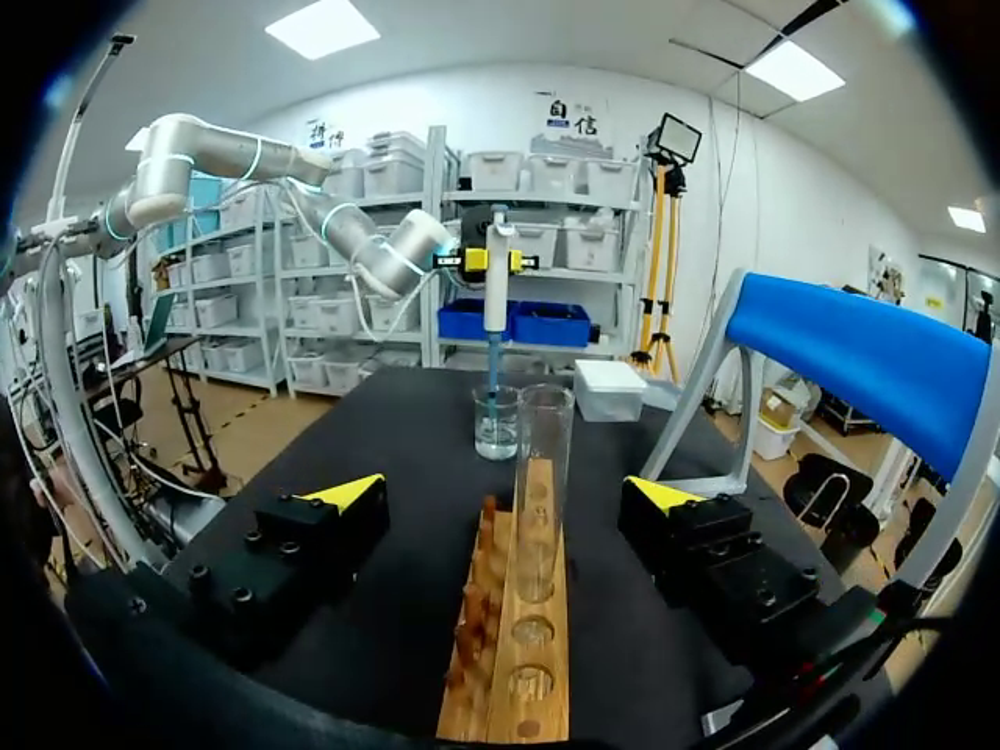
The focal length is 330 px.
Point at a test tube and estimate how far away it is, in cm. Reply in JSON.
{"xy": [547, 461], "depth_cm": 11.9}
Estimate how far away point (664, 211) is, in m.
1.947
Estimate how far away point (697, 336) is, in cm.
226.3
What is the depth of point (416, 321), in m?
2.037
